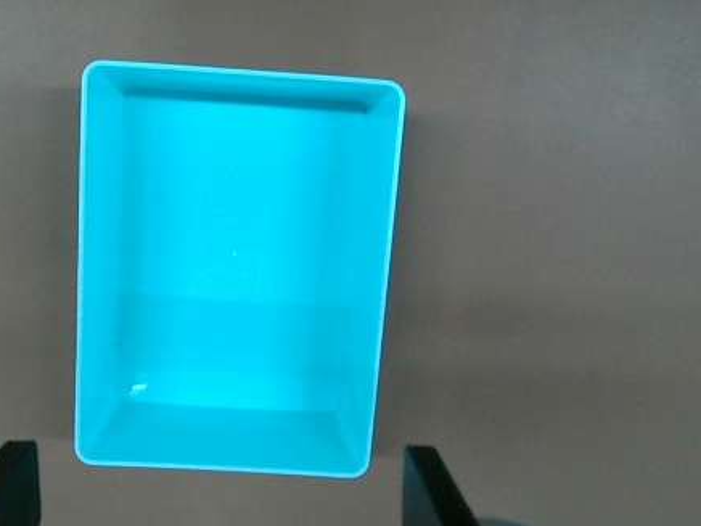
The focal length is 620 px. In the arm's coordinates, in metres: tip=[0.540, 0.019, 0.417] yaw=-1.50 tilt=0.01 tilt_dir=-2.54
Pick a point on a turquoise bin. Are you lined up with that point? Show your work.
Turquoise bin: at (237, 193)
Spot straight below the gripper: (248, 243)
Offset right in the image ≈ -0.010 m
Offset up in the image ≈ 0.045 m
Image right, in the arm's axes = (cos(yaw), sin(yaw)) = (cos(-1.50), sin(-1.50)) = (0.071, -0.997)
Image up, in the arm's axes = (-sin(yaw), cos(yaw)) = (0.997, 0.071)
Move = offset right × image right + offset up × image up = -0.010 × (0.071, -0.997) + 0.045 × (0.997, 0.071) = (0.044, 0.013) m
New position = tip + move = (0.540, 0.019) + (0.044, 0.013) = (0.584, 0.032) m
Distance to move = √(0.044² + 0.013²) = 0.046 m
Lined up (within 0.02 m)? 0.046 ≥ 0.02, so no
